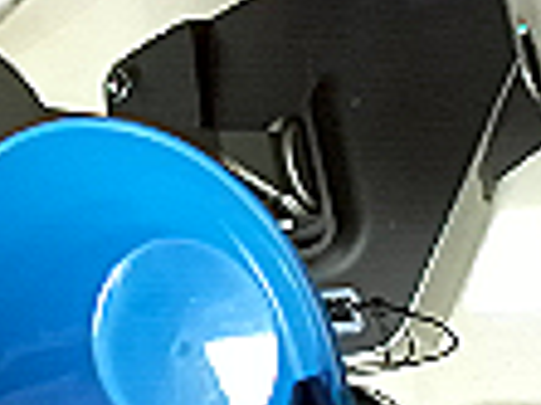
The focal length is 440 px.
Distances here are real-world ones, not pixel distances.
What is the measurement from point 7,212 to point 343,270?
1.307 ft

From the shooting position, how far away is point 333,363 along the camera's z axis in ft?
0.396

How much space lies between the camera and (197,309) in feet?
0.621

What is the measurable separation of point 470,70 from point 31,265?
1.503 feet

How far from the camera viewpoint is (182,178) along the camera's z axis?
15.8cm

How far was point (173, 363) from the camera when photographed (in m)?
0.192

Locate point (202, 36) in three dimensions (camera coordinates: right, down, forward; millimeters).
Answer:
(-112, -271, 718)

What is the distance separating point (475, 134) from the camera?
1.518 feet

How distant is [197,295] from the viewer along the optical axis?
7.46 inches

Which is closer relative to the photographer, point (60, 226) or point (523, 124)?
point (60, 226)

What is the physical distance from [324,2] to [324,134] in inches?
6.77

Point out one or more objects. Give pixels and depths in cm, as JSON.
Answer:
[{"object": "blue bowl", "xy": [104, 295], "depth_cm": 20.5}]

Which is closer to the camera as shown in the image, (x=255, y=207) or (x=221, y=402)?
(x=255, y=207)

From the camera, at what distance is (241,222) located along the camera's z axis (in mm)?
155

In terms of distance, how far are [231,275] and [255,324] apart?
0.022 m

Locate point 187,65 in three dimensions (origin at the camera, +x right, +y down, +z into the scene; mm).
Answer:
(-131, -217, 695)

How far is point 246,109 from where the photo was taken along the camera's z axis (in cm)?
66.9

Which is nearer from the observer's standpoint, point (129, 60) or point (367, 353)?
point (367, 353)
